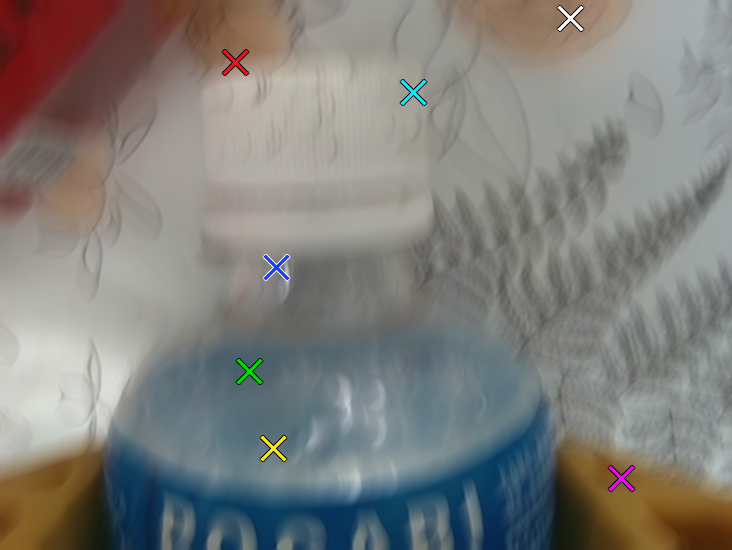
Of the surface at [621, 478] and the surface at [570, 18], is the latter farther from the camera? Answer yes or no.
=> yes
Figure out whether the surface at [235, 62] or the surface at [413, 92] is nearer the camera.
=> surface at [413, 92]
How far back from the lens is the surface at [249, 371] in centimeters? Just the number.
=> 7.1
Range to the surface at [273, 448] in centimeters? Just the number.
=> 6.4
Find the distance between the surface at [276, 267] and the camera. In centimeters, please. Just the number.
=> 7.8
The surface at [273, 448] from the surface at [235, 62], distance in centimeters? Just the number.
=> 7.2
